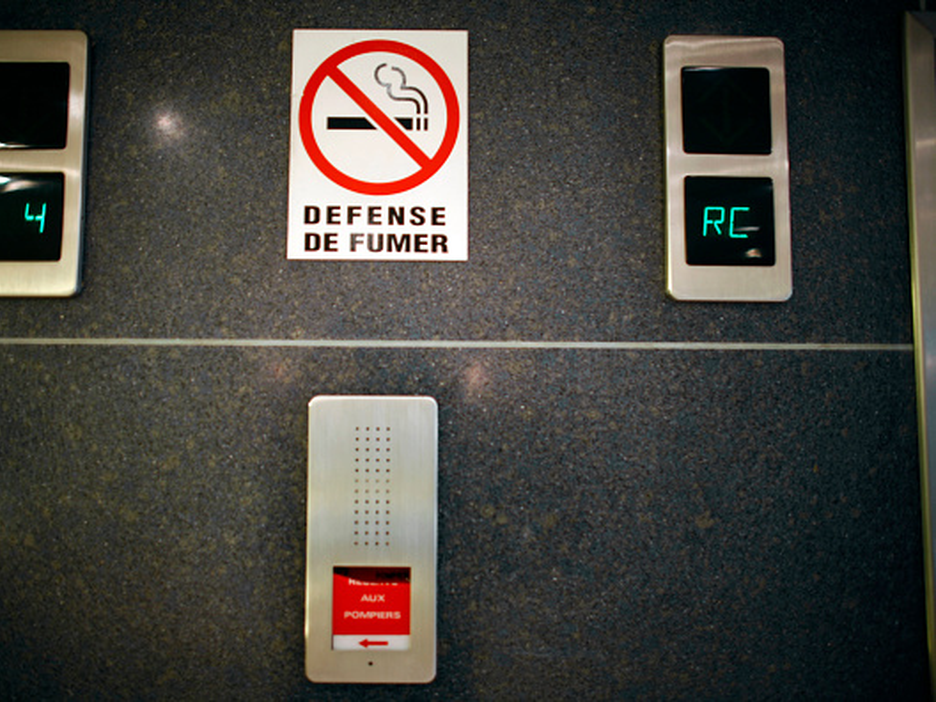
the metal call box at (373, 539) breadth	3.6 inches
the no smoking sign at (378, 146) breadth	5.5 inches
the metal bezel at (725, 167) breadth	3.7 inches
